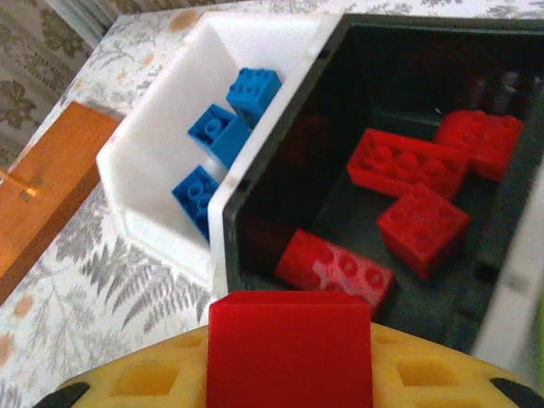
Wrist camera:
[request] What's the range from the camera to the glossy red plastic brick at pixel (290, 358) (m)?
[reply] 0.067
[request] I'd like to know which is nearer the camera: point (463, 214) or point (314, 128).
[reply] point (463, 214)
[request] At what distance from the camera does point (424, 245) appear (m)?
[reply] 0.169
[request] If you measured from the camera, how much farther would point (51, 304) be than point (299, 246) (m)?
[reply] 0.099
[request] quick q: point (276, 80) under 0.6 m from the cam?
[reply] Yes.
